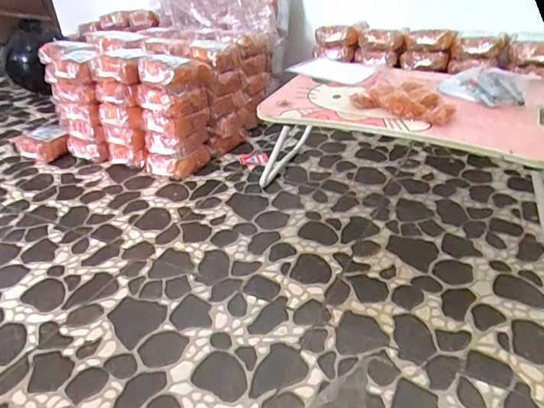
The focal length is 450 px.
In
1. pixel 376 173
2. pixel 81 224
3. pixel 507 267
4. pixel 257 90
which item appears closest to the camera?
pixel 507 267

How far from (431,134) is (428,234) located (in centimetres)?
24.2

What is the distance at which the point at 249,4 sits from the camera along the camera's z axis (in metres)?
1.15

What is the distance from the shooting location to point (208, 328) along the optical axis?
0.77m

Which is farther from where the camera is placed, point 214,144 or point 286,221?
point 214,144

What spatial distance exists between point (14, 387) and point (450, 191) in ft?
3.04

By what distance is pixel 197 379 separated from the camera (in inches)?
26.97

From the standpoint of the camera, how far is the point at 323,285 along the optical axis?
2.735 feet

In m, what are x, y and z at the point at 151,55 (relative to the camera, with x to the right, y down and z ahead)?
(-0.277, -0.341, 1.024)

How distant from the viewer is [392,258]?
881 millimetres

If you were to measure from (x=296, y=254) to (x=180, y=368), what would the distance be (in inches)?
12.50

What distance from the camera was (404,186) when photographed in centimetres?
106.7

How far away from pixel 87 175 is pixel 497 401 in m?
0.99

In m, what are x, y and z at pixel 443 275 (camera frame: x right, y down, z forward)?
(0.324, 0.135, 0.838)

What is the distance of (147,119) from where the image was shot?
104.6cm

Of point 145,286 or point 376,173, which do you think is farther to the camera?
point 376,173

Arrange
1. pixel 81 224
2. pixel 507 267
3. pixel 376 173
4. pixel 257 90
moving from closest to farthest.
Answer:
pixel 507 267 → pixel 81 224 → pixel 376 173 → pixel 257 90

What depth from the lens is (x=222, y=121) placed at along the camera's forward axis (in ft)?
3.78

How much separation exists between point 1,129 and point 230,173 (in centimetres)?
67.6

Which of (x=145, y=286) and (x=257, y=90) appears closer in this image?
(x=145, y=286)

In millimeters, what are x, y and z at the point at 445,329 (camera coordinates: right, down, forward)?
(288, 209, 739)

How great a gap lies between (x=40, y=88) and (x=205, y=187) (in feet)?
2.17

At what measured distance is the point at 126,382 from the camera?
0.68 metres
